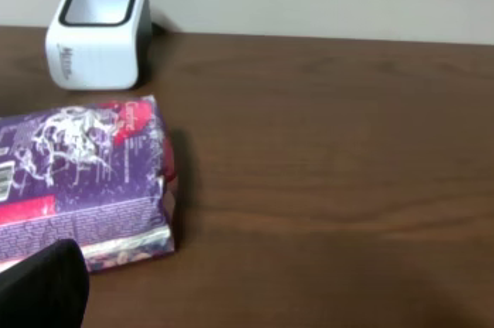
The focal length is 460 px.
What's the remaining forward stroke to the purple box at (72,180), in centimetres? Roughly 16 cm
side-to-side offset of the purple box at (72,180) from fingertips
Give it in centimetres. Left 14 cm
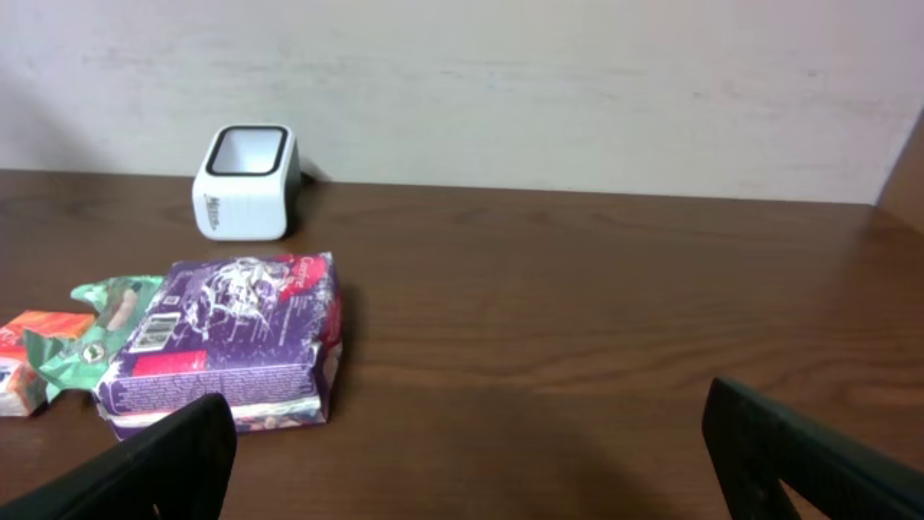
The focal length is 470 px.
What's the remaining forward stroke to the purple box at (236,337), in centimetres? Roughly 15 cm
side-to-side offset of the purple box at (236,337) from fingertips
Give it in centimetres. Left 13 cm
